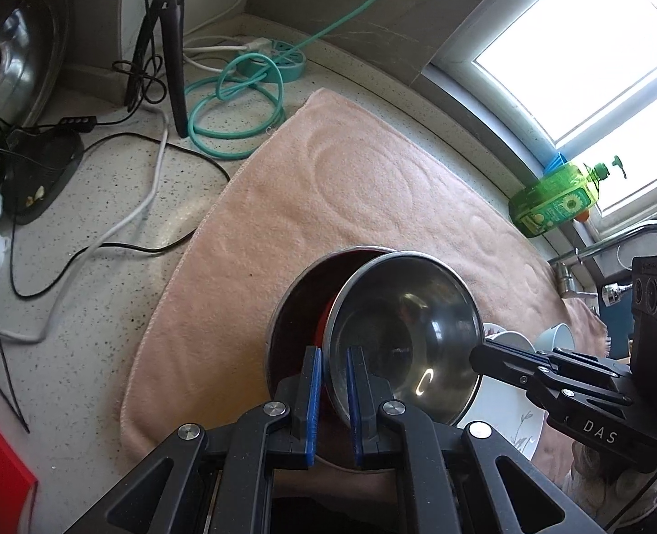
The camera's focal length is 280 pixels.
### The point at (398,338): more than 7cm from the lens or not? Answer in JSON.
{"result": true}

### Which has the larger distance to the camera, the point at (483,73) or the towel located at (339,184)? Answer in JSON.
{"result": "point at (483,73)"}

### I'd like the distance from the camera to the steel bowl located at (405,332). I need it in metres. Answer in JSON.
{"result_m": 0.179}

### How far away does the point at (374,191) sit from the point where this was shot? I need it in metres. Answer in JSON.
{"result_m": 0.297}

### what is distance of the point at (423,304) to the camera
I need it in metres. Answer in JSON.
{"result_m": 0.176}

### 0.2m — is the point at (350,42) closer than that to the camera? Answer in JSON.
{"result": false}

